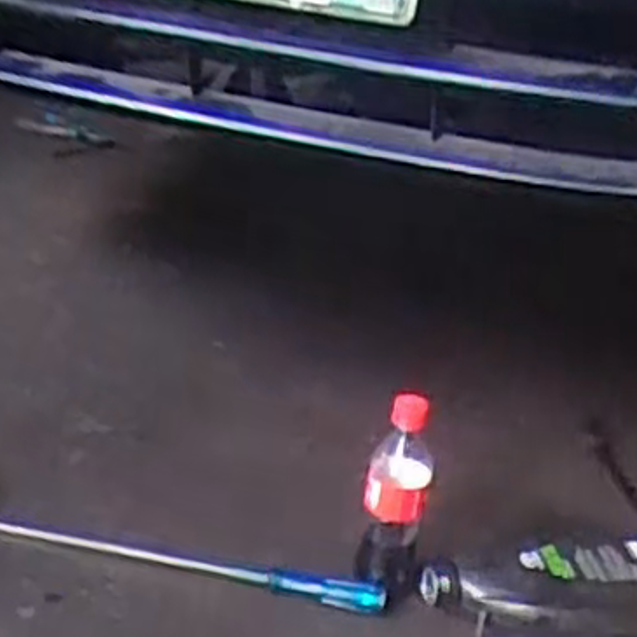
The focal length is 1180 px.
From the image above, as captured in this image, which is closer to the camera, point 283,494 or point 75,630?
point 75,630

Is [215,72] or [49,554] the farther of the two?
[49,554]

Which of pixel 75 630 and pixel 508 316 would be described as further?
pixel 508 316

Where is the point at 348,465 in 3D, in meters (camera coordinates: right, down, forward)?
(0.032, 0.158, 1.262)

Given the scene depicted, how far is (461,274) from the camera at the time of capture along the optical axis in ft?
5.14

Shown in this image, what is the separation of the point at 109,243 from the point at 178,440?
1.813ft

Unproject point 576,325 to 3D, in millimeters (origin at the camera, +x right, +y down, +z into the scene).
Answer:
(356, 10, 1614)

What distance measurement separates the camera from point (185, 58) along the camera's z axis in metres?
0.88

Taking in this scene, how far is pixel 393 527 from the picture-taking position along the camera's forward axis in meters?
1.03

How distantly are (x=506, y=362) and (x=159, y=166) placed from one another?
56.0cm

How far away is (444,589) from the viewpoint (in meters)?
1.02

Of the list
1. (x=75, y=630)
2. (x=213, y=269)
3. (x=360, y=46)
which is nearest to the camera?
(x=360, y=46)

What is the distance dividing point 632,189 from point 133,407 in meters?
0.66

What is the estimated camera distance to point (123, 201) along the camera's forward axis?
5.576ft

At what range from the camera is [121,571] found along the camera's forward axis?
1.06 m

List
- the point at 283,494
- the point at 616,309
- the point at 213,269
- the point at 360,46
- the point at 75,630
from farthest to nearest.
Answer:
the point at 213,269, the point at 616,309, the point at 283,494, the point at 75,630, the point at 360,46

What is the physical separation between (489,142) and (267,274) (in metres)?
0.92

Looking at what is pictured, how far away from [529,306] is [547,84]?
828mm

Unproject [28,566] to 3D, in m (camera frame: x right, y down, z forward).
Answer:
(-0.258, 0.221, 1.054)

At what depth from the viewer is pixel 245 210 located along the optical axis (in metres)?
1.63

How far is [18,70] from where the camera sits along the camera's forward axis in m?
0.97

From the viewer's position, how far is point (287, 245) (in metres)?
1.68

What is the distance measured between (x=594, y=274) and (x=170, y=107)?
2.457 ft
